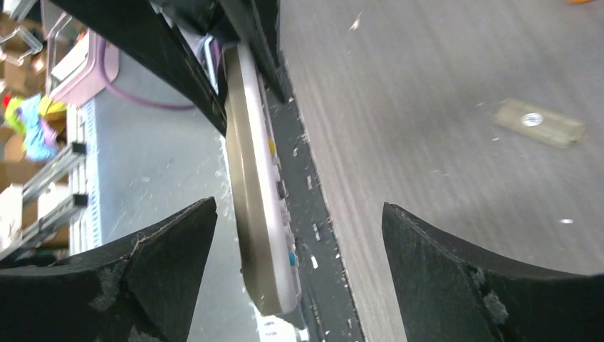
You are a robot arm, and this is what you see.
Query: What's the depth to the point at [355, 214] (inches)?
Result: About 12.7 inches.
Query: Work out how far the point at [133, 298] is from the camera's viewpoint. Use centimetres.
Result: About 7.8 centimetres.
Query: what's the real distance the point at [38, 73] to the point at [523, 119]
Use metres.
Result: About 3.827 metres.
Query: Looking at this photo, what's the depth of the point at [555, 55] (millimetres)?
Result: About 251 millimetres.
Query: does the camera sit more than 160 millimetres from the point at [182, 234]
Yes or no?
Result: No.
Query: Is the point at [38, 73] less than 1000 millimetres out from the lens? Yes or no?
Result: No.
